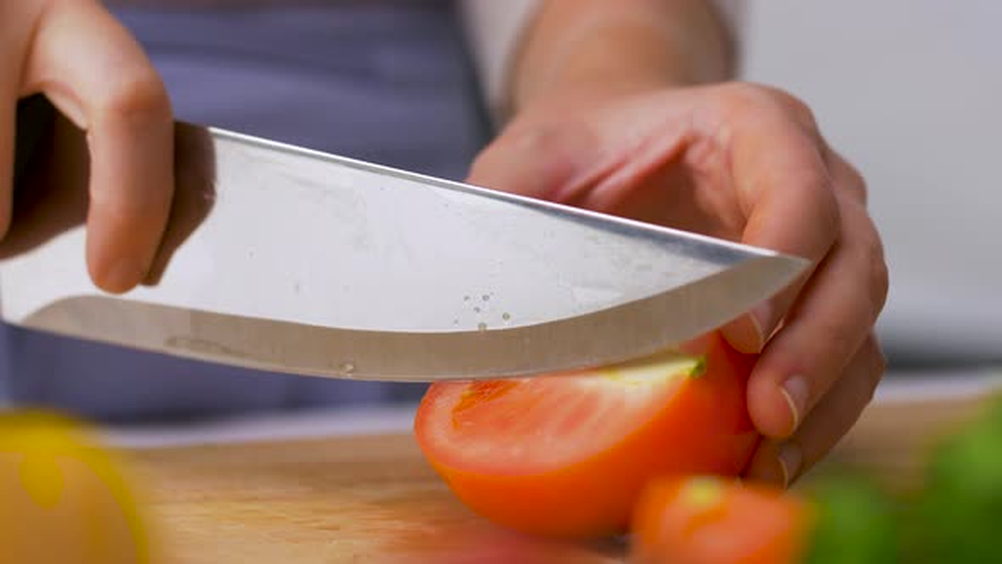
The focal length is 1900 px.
(1) Give me the range from the camera to the red tomato @ column 588, row 435. Measure in centimetres.
Solution: 37.8 centimetres
